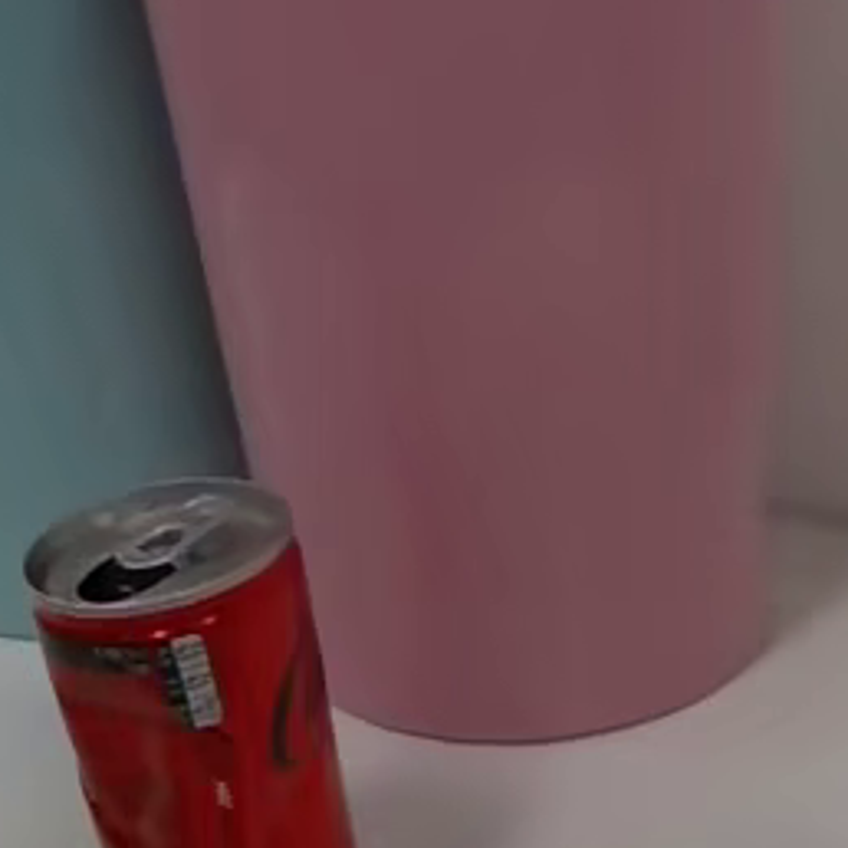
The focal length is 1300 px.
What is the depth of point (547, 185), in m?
0.275
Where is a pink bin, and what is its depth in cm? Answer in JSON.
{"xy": [484, 159], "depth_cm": 27.2}
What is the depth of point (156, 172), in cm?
37.5
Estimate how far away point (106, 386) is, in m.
0.393
